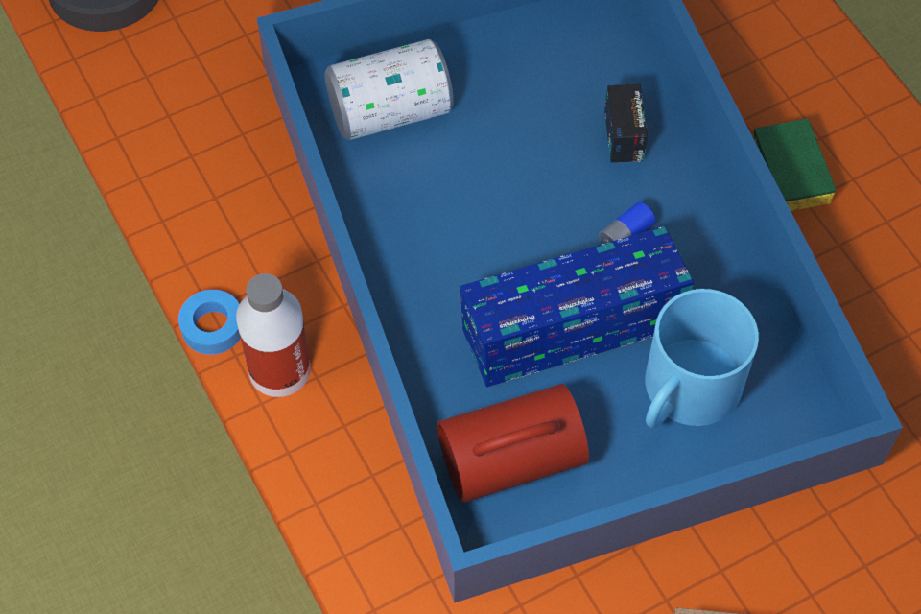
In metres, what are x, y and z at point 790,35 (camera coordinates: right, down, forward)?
(0.337, -0.277, 1.740)

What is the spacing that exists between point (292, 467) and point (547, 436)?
0.233 m

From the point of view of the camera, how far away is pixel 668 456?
4.937ft

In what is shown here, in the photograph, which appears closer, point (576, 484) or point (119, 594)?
point (576, 484)

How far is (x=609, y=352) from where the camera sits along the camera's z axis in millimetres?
1556

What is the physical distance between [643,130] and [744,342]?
247mm

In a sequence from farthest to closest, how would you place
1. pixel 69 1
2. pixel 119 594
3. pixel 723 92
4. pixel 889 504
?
pixel 119 594, pixel 69 1, pixel 723 92, pixel 889 504

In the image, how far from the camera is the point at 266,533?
2.195 metres

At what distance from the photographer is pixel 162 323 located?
2.348 metres

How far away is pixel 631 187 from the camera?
1645 millimetres

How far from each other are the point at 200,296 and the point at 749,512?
0.532 m

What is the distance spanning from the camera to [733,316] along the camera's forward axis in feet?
4.910

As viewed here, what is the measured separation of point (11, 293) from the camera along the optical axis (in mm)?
2371

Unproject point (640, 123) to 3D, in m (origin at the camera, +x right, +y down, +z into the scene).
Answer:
(0.172, -0.176, 1.630)

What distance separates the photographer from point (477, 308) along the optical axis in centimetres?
149.6

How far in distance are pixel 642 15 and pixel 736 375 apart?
18.47 inches

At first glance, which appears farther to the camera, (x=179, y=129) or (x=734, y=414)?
(x=179, y=129)
